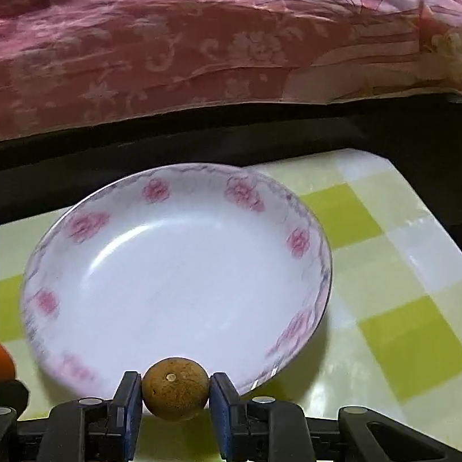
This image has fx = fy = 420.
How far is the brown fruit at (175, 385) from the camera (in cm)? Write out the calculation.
Physical span ≈ 2.2 cm
Opposite edges: (175, 357), (175, 421)
Span in pixels = 421 - 357 = 64 px
Depth = focal length · physical span / span in pixels = 420 · 2.2 / 64 = 14.4 cm
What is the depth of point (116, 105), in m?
0.30
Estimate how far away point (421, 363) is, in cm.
20.9
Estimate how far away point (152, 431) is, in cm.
21.5
